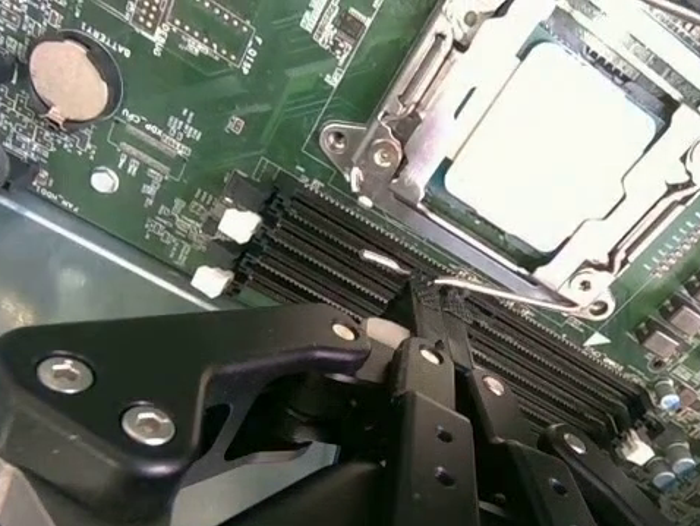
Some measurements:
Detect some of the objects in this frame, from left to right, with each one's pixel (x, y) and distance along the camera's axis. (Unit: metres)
cylindrical capacitor: [664, 478]; 0.211 m
cylindrical capacitor: [668, 399]; 0.190 m
cylindrical capacitor: [678, 454]; 0.208 m

